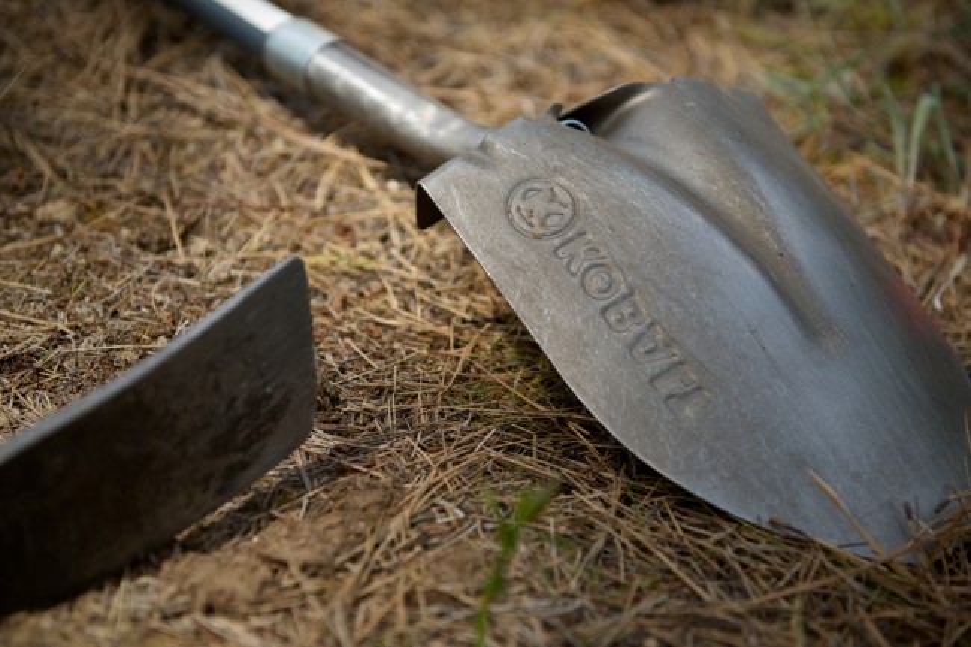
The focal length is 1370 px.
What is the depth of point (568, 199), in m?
0.602
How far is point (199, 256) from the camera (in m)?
0.678
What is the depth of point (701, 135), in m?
0.644
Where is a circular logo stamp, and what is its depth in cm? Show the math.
Position in the image: (541, 208)
Opposite edges: (508, 205), (575, 211)
Apparent size = sqrt((575 - 508)**2 + (211 - 205)**2) = 67 px
Real size ~ 3.0 cm
Distance = focal length * real size / apparent size = 1370 * 3.0 / 67 = 61.3 cm
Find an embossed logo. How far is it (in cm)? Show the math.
Position in the image: (608, 293)
Opposite edges: (525, 183), (701, 410)
Apparent size = sqrt((701 - 525)**2 + (410 - 183)**2) = 287 px
Real size ~ 12.2 cm
Distance = focal length * real size / apparent size = 1370 * 12.2 / 287 = 58.2 cm
